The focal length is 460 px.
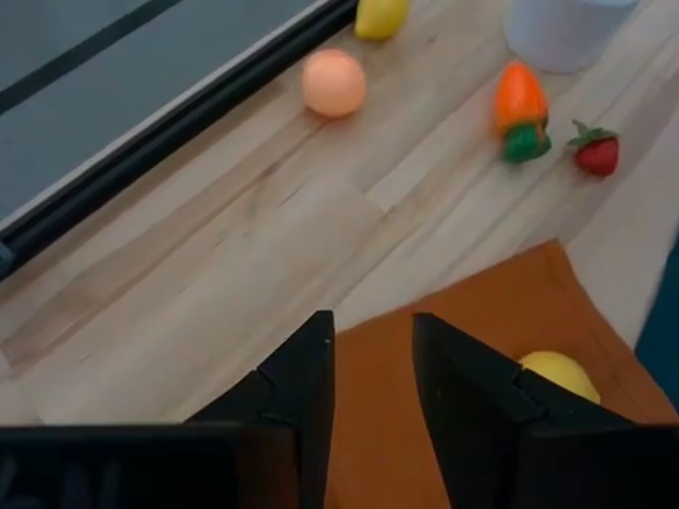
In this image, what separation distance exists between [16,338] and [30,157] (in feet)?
3.98

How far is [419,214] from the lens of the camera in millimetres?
364

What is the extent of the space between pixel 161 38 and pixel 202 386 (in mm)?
1481

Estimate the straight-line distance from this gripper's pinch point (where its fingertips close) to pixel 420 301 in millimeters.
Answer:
230

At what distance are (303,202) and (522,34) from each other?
257 millimetres

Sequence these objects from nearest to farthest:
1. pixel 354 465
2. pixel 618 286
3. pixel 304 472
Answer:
pixel 304 472, pixel 354 465, pixel 618 286

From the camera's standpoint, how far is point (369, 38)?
0.41 m

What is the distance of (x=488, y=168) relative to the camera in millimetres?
384

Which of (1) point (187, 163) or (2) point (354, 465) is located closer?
(2) point (354, 465)

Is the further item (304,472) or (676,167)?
(676,167)

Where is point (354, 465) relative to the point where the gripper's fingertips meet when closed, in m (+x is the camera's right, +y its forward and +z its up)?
(0.000, 0.169, -0.110)

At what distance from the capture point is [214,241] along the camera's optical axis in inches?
13.52

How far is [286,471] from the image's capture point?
0.05 meters

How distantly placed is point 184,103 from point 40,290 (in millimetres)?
177

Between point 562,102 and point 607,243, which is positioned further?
point 562,102

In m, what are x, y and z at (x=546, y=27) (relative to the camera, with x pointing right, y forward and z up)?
(0.177, 0.393, 0.194)

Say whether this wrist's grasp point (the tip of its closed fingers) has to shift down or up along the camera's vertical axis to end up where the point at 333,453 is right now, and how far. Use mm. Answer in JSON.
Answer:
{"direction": "down", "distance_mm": 103}

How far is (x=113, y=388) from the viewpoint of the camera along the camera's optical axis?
301 mm

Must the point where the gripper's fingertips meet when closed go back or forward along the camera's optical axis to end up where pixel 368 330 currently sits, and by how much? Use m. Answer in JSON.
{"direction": "forward", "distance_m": 0.212}

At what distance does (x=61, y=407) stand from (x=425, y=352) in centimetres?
29.3

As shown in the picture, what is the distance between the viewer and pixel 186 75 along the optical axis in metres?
1.42

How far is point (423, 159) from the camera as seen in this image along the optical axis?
1.253 ft

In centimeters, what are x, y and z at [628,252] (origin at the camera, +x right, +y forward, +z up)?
(23.0, 36.5, 0.2)

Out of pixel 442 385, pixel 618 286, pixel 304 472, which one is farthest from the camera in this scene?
pixel 618 286

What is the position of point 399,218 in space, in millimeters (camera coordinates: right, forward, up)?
(47, 361, 28)

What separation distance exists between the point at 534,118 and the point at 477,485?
351mm

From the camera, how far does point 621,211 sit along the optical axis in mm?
378
